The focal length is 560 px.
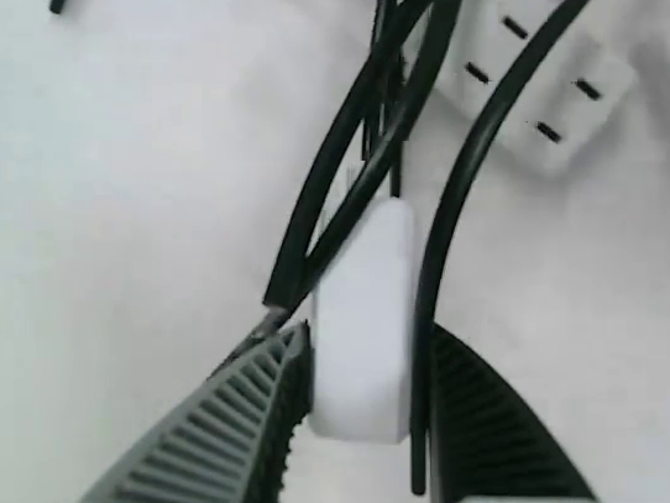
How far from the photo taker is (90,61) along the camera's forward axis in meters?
0.161

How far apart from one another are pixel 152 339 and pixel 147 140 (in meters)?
0.068

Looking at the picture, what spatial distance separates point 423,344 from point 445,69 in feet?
0.210

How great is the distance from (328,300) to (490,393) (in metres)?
0.034

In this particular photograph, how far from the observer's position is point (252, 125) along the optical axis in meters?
0.160

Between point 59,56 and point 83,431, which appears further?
point 83,431

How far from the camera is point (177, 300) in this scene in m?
0.185

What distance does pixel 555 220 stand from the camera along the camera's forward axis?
0.156 metres

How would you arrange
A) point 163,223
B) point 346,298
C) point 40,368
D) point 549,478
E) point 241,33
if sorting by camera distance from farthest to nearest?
point 40,368 → point 163,223 → point 241,33 → point 346,298 → point 549,478

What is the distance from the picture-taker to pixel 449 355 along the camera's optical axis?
0.359 ft

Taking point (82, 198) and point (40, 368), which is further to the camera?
point (40, 368)

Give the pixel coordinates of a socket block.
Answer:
(535, 78)

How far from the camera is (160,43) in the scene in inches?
6.14

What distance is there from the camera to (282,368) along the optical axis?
10.6cm

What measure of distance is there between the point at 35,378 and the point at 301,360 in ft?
0.462

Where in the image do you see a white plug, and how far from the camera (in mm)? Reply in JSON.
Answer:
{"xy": [362, 302], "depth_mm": 107}

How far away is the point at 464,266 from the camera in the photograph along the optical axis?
165mm

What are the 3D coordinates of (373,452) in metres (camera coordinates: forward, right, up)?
(0.194, 0.013, -0.070)

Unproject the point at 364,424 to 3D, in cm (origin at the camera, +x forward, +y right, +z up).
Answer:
(10.8, 0.6, -3.3)
